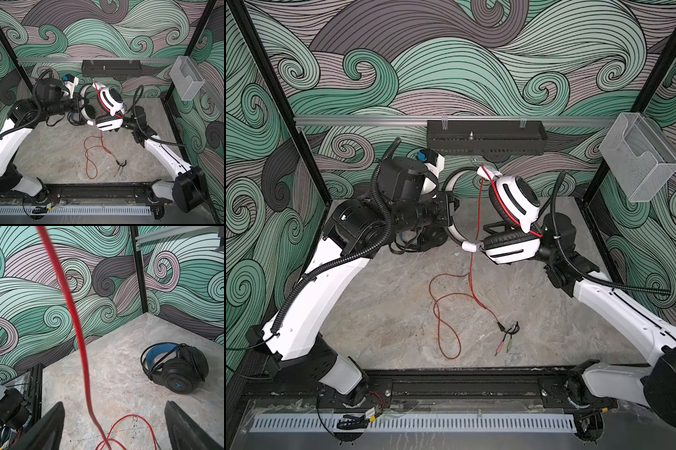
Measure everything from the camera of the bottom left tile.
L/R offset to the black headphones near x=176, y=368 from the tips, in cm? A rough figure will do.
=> 18 right
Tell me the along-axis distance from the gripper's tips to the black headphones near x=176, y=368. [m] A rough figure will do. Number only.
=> 0.21
